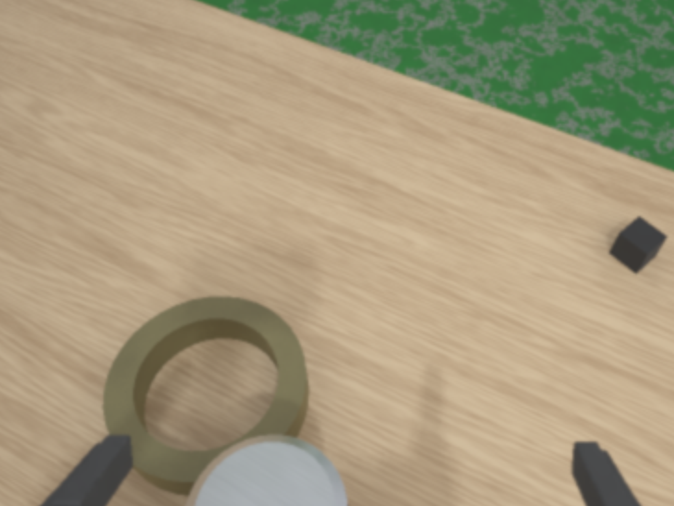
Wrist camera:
Question: Where along the depth axis is the block at x=637, y=244, counting from the camera, in cm? Round it. Spell it out.
Answer: forty-one centimetres

Question: What's nearer the camera in this picture, the spot at pixel x=242, y=172 or the spot at pixel x=373, y=357?
Answer: the spot at pixel x=373, y=357

Question: depth from camera for the spot at pixel x=274, y=250
Answer in cm. Round it. Spell it out.
Answer: forty-five centimetres

